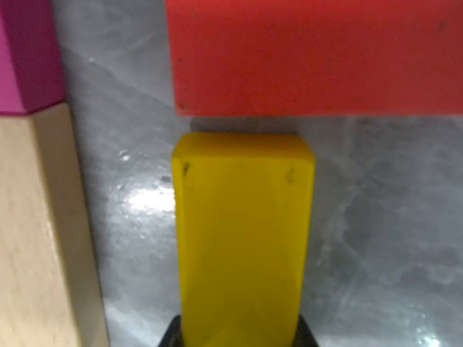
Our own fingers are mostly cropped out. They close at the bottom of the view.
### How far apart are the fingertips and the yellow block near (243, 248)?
roughly 4.2 cm

